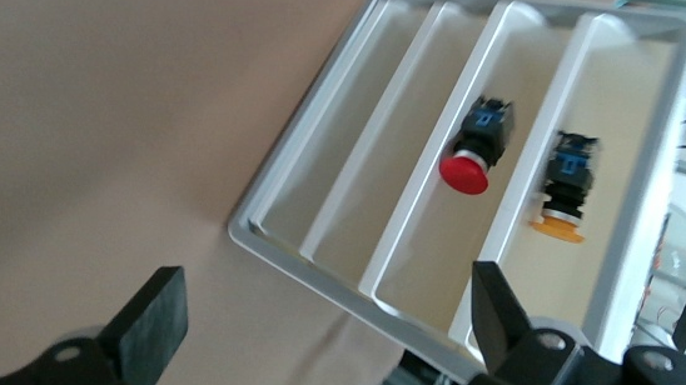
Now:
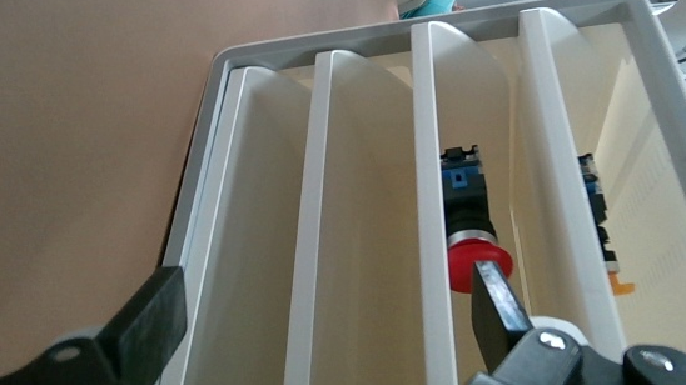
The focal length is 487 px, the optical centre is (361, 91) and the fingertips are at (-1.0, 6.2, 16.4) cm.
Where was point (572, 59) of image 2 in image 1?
[615, 62]
